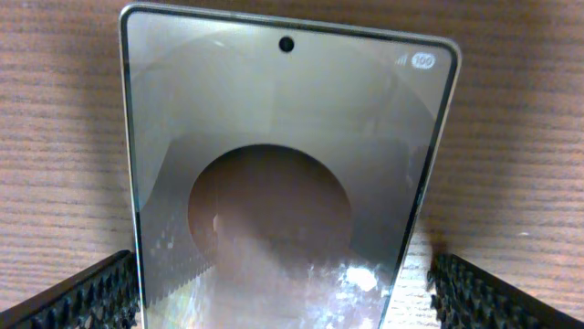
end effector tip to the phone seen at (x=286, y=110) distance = 52 millimetres.
